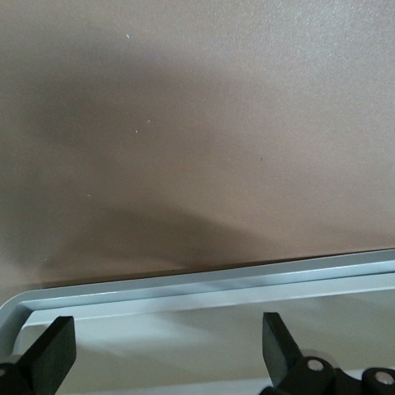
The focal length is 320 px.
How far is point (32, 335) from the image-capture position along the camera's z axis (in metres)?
0.19

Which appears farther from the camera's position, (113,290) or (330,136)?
(113,290)

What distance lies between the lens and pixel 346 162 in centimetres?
17.3

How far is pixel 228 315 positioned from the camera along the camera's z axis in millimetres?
185

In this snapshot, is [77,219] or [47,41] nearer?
[47,41]

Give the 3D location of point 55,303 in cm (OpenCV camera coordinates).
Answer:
(-9.2, 6.9, 20.3)

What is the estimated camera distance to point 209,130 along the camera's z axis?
168 mm

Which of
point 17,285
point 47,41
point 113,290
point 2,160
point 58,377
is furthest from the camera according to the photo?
point 17,285

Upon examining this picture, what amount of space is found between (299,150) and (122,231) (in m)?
0.11

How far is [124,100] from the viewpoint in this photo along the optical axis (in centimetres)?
16.2

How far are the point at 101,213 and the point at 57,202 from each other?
0.089ft

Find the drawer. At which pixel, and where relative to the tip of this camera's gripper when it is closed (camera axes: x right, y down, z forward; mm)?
(213, 288), offset (23, -9, 30)

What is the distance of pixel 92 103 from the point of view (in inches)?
6.42

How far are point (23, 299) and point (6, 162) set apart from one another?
0.299ft

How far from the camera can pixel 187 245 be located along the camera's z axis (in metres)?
0.20

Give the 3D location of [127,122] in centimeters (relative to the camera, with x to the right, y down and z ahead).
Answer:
(-3.7, -3.9, 16.7)

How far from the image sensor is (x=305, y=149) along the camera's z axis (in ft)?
0.56

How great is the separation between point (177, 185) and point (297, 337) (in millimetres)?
113
